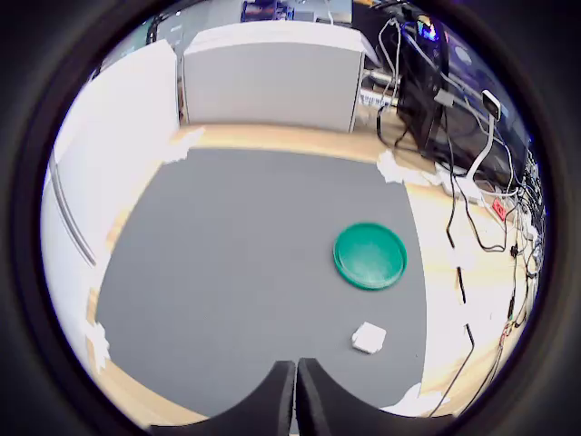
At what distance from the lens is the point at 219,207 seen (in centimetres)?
30.4

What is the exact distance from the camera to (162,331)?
0.20 metres

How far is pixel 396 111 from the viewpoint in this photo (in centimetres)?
55.2

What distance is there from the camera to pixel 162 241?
0.877ft

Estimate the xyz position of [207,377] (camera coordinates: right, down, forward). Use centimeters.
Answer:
(-7.8, 13.8, 17.4)

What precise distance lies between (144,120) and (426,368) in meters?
0.52

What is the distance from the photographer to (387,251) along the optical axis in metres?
0.27

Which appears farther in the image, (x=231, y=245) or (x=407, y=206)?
(x=407, y=206)

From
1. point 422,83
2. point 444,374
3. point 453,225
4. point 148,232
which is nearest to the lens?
point 444,374

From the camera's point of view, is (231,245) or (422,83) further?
(422,83)

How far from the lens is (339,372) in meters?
0.19

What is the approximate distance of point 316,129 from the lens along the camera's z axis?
0.44 metres

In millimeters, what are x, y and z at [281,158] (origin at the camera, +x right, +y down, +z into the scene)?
(-17, -99, 375)

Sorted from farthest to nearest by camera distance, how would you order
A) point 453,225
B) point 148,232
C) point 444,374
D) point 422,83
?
point 422,83 > point 453,225 > point 148,232 > point 444,374

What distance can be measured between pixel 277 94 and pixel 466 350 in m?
0.51

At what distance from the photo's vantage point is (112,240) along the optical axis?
260 mm

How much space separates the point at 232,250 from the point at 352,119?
1.053ft

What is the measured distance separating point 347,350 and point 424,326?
91 millimetres

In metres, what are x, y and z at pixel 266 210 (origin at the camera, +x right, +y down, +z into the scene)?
(-0.031, -0.018, 0.305)

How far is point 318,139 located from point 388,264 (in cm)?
25.5

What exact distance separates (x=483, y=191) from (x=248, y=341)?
0.52m

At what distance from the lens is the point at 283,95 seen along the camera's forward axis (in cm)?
40.0
